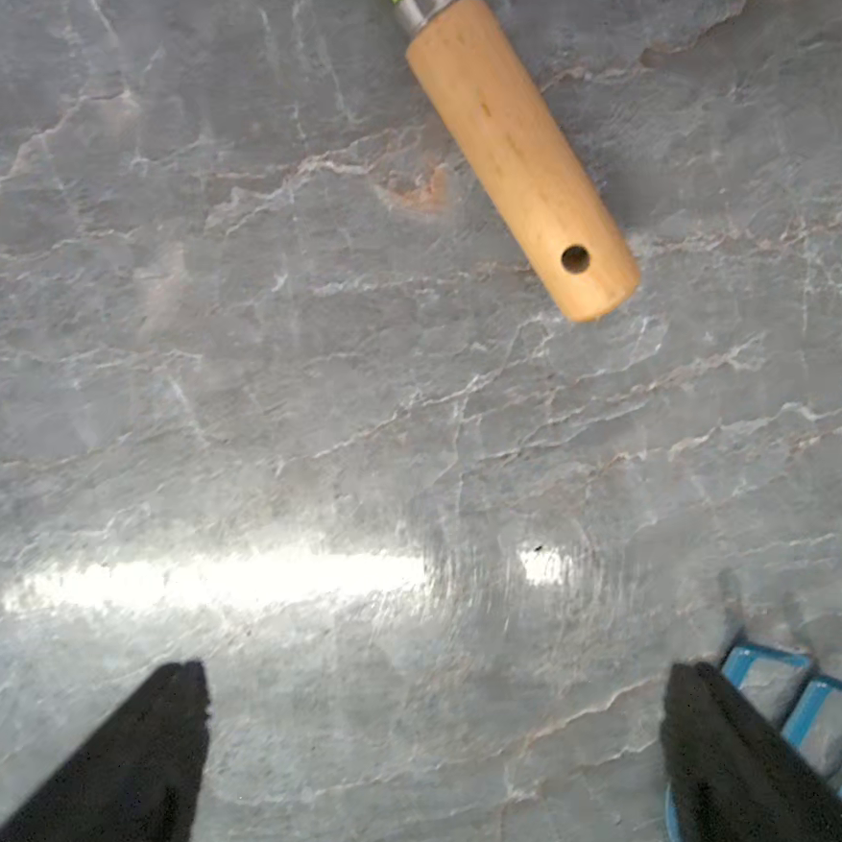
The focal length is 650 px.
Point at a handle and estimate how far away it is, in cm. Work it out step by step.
Position in the image: (460, 56)
Endpoints: (436, 14), (614, 308)
Span in pixels = sqrt((614 - 436)^2 + (308 - 14)^2) = 344 px
Physical span ≈ 7.9 cm
Depth = focal length * physical span / span in pixels = 650 * 7.9 / 344 = 14.9 cm
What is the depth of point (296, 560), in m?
0.20
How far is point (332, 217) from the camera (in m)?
0.18
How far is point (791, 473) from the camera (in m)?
0.21
